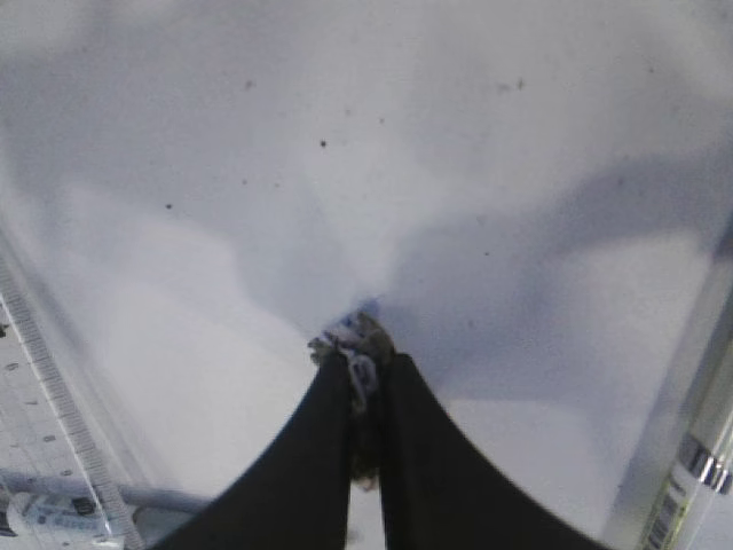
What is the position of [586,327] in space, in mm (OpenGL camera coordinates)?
(47, -16, -120)

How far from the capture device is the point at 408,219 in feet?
0.381

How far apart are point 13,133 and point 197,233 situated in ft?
0.142

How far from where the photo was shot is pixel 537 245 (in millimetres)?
115

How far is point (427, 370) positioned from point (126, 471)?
0.288 ft

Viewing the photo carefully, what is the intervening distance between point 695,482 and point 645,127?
0.077 m

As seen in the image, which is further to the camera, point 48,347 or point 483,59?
point 48,347

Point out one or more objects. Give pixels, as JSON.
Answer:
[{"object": "small crumpled paper scrap", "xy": [353, 339]}]

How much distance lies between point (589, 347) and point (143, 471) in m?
0.120

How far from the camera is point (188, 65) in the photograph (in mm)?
109

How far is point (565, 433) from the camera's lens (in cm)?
13.1

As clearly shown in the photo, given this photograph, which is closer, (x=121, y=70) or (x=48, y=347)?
(x=121, y=70)

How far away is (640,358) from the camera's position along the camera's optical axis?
122mm

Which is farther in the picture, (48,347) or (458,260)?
(48,347)

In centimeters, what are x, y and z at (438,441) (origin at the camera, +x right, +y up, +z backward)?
(1.0, -2.8, -8.3)

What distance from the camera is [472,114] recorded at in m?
0.106

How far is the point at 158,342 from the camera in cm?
13.6

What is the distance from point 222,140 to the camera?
0.114 m
